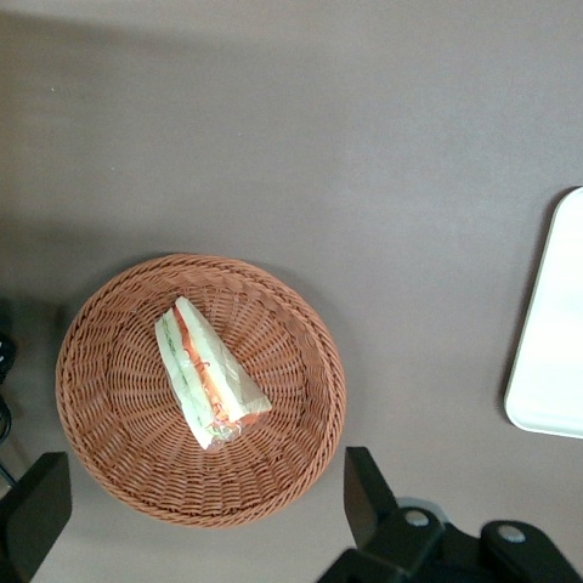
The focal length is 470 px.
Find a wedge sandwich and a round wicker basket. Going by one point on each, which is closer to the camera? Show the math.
Wedge sandwich: pixel (207, 374), depth ≈ 42.0 cm
Round wicker basket: pixel (123, 474), depth ≈ 50.9 cm
Compare the depths: 42.0 < 50.9
Answer: wedge sandwich
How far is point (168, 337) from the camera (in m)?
0.46
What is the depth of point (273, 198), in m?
0.48
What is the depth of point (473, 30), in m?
0.44
